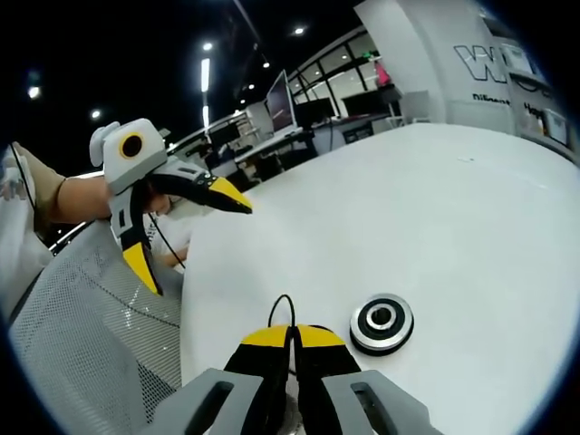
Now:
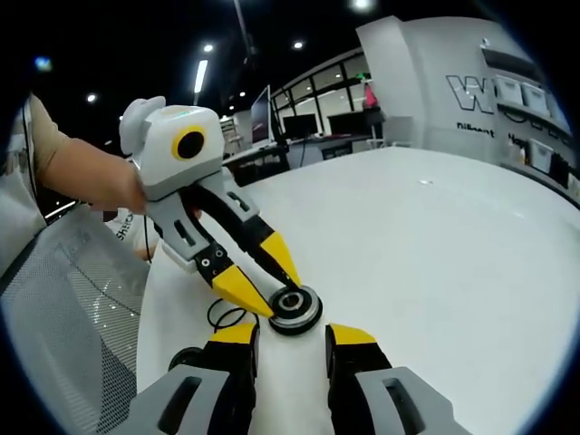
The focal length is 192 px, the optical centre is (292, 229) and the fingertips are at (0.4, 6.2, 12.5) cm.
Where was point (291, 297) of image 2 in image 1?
[380, 311]
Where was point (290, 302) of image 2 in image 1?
[379, 317]
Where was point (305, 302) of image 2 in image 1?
[398, 318]
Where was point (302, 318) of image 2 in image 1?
[394, 340]
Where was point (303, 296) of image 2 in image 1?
[394, 310]
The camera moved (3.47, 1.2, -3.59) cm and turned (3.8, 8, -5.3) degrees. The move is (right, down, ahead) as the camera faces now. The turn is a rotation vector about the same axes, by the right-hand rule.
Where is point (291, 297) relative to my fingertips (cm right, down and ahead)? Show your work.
Match in image 1: (380, 311)
Lens distortion: too large to triangulate
Estimated depth: about 14.3 cm
Right of the camera: about -0.1 cm
Down from the camera: about 5.3 cm
Offset = (right, down, depth) - fingertips = (-0.1, 5.3, 14.3) - (0.4, 6.2, 12.5) = (-0.5, -0.9, 1.8) cm
Between the fingers? no
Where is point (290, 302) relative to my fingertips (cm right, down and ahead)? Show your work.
Match in image 1: (379, 317)
Lens distortion: too large to triangulate
Estimated depth: about 13.9 cm
Right of the camera: about -0.2 cm
Down from the camera: about 5.6 cm
Offset = (right, down, depth) - fingertips = (-0.2, 5.6, 13.9) - (0.4, 6.2, 12.5) = (-0.6, -0.6, 1.4) cm
Between the fingers? maybe
